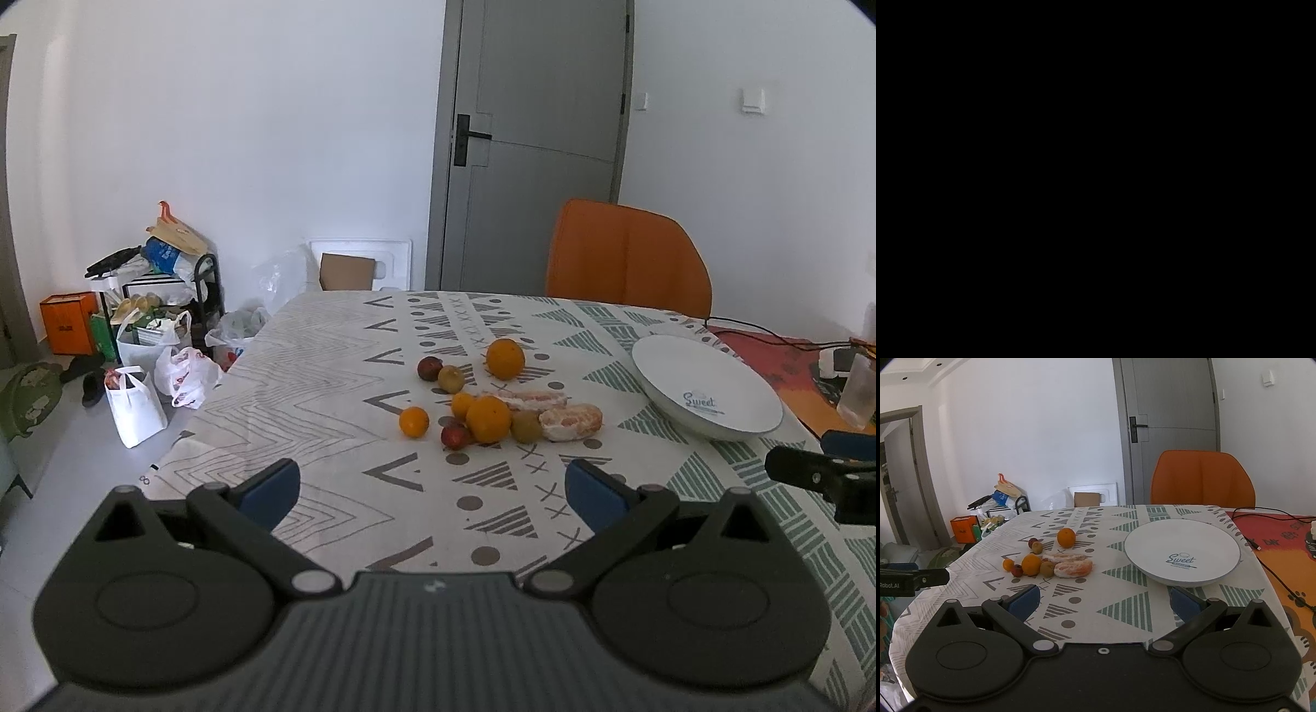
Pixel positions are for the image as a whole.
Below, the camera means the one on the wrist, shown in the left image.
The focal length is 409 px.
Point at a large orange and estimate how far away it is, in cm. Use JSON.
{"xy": [505, 359], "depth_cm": 41.6}
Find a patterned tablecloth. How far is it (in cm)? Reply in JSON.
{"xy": [307, 384], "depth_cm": 39.1}
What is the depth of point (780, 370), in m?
0.524
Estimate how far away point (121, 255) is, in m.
1.500
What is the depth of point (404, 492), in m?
0.286
